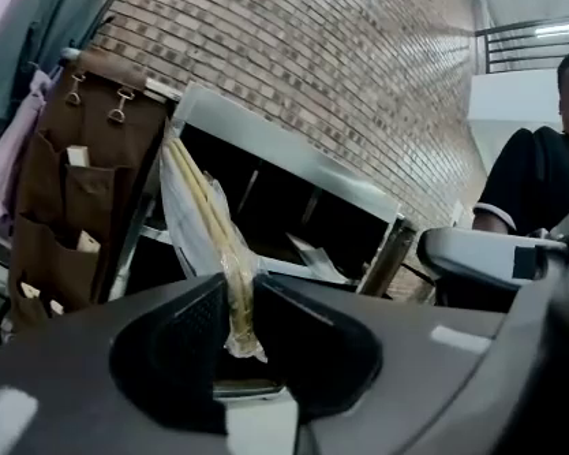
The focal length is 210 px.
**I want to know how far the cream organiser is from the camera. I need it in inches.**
The camera can't see the cream organiser from here.

**Locate the brown hanging organiser and estimate the distance from the camera (inches).**
85,174, 9.6 in

